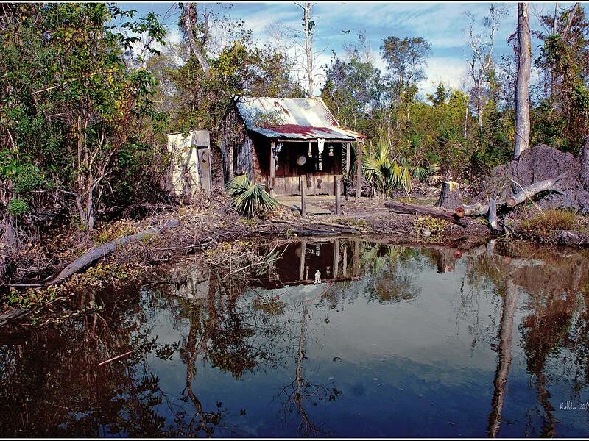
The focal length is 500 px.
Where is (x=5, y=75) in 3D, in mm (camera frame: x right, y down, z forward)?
(-4796, -2415, 8382)

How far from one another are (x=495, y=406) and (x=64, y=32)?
890 cm

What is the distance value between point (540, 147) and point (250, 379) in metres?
12.7

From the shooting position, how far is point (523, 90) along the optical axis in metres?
17.8

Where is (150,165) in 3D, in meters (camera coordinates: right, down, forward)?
(-3.75, -1.43, 13.06)

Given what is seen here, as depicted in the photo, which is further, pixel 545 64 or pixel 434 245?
pixel 545 64

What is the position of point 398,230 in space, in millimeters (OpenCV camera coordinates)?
(2813, 268, 13316)

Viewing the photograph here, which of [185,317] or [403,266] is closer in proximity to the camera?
[185,317]

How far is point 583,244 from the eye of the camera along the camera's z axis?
37.7ft

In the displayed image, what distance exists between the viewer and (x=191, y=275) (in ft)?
30.4

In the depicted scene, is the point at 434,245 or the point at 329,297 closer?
the point at 329,297

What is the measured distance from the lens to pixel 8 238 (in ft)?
27.8

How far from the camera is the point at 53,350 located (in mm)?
6137

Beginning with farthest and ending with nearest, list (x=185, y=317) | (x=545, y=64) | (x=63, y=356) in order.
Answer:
(x=545, y=64)
(x=185, y=317)
(x=63, y=356)

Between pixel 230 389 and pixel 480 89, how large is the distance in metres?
40.4

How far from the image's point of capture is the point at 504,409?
15.7 feet

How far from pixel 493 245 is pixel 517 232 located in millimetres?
1087

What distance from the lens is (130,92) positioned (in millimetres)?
9845

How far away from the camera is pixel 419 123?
80.1 ft

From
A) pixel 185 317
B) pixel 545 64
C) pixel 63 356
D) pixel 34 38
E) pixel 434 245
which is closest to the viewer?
pixel 63 356

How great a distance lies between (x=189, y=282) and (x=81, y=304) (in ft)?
6.17

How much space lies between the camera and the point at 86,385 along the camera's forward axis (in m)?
5.33

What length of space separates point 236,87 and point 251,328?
36.3 feet
